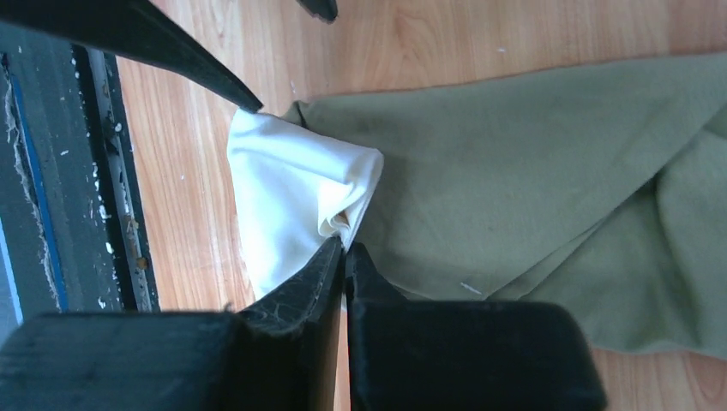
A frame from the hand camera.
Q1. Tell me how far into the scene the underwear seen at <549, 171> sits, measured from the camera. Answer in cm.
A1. ~13.4 centimeters

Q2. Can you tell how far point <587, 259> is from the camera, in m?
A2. ~0.131 meters

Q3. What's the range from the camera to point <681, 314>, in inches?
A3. ~4.5 inches

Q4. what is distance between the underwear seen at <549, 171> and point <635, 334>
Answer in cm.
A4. ~6.1 centimeters

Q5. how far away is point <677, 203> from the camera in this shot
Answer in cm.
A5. ~11.5 centimeters

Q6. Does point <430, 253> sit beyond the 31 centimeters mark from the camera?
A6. No

